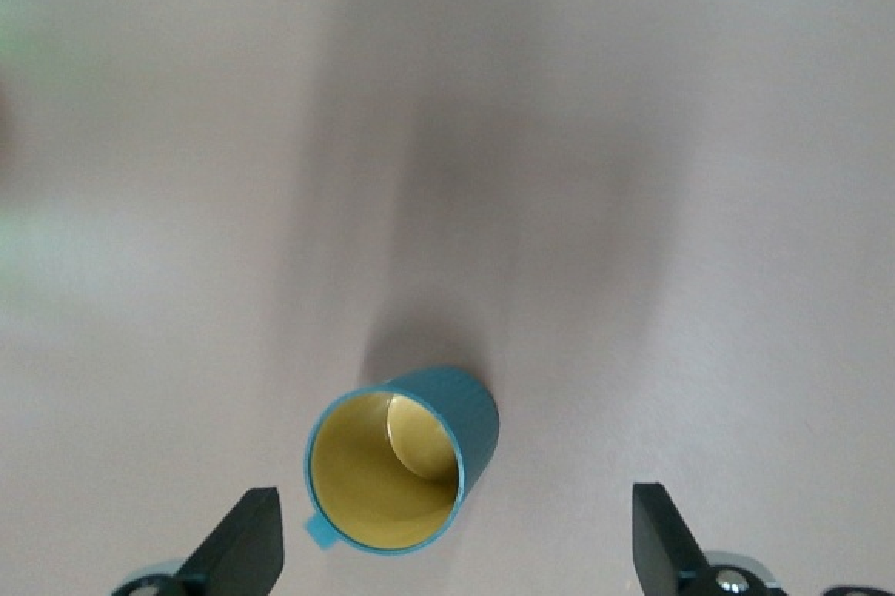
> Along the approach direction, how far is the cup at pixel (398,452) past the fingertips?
202 millimetres.
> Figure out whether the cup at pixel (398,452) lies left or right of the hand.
Left.
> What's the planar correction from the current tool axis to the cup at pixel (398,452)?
Left 49 millimetres and down 73 millimetres.
